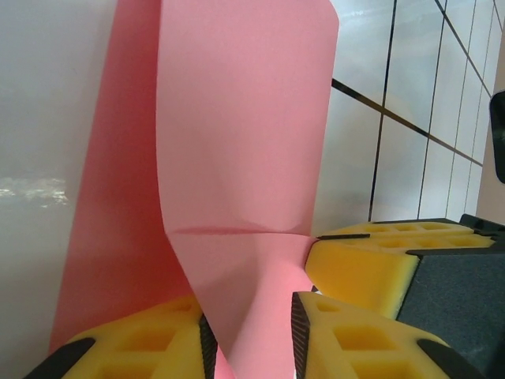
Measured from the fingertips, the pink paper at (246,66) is 75 mm away.
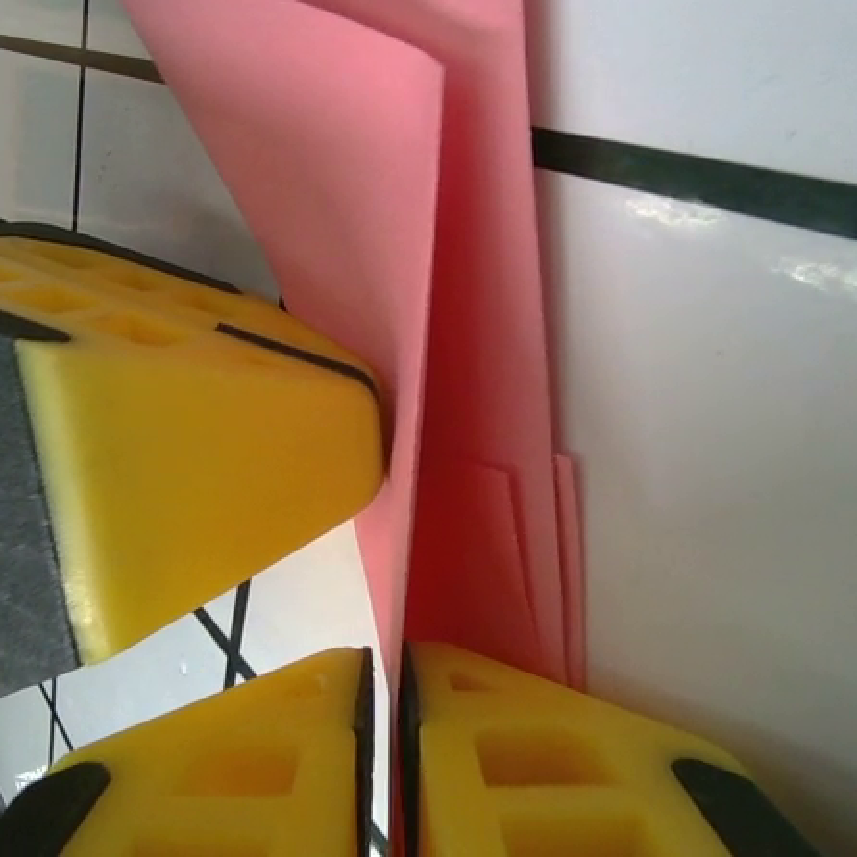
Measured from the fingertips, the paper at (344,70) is 74 mm away.
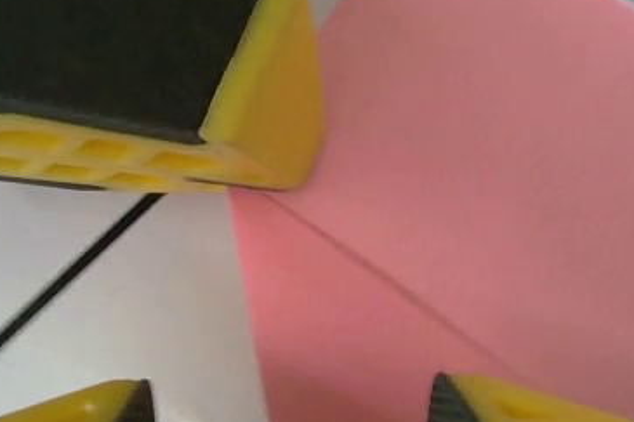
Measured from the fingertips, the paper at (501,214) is 85 mm away.
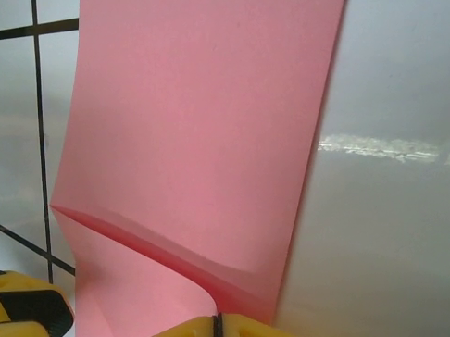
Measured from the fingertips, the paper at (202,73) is 69 mm away.
